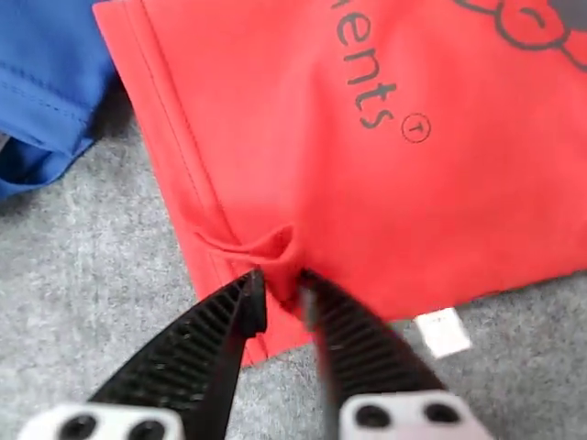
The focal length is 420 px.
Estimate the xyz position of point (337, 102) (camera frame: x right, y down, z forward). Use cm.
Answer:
(2.0, -4.1, 15.3)

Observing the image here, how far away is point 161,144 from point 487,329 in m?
0.147

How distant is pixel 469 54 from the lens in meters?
0.147

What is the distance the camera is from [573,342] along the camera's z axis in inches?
6.46

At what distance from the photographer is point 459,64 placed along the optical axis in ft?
0.484

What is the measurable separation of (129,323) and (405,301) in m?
0.111

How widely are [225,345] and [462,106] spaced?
115 mm

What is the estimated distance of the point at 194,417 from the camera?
0.076 meters

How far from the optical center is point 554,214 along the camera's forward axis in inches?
5.74

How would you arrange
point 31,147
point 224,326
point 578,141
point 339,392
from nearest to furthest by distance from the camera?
1. point 339,392
2. point 224,326
3. point 578,141
4. point 31,147

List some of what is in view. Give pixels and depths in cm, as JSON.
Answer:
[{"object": "red shirt", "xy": [367, 137], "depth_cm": 15.2}, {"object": "blue shirt", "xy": [46, 82], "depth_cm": 14.5}]

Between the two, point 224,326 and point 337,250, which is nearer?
point 224,326

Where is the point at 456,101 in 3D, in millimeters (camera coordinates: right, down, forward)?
(61, -40, 148)

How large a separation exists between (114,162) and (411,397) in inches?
5.65

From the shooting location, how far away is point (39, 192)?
17.3 centimetres

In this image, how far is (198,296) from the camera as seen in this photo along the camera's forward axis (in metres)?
0.168

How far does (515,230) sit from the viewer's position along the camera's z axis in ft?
0.489

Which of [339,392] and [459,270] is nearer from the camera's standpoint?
[339,392]
